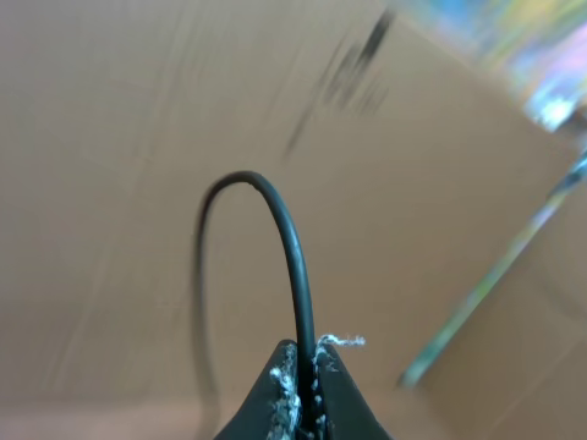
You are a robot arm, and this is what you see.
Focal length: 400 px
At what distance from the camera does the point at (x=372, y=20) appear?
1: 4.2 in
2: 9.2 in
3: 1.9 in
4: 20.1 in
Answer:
4
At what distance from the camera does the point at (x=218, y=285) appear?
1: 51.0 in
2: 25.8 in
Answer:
2
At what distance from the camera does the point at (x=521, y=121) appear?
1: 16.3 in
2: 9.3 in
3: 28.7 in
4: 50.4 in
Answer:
3
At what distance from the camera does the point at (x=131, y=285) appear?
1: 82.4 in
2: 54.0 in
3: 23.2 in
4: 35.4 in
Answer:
3
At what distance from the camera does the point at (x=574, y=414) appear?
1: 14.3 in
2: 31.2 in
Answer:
2
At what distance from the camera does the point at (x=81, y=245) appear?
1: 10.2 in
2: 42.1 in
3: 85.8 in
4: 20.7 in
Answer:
4
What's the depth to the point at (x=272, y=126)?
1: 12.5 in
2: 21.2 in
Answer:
2
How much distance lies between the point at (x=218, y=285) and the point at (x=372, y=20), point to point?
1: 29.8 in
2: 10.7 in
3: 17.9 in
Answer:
3
